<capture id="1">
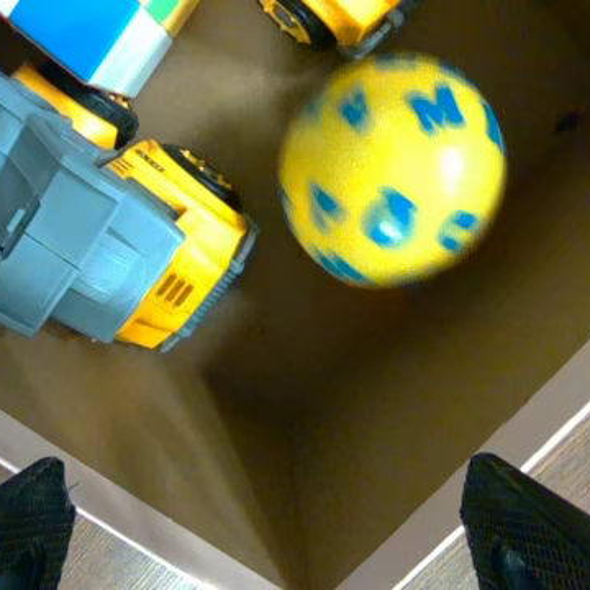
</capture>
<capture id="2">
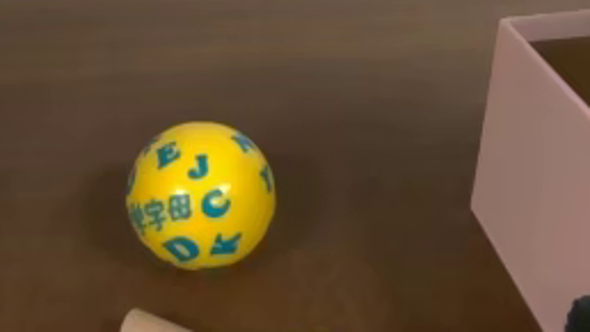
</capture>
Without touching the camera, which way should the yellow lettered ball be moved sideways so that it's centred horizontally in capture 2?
Right
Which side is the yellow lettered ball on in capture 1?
Right
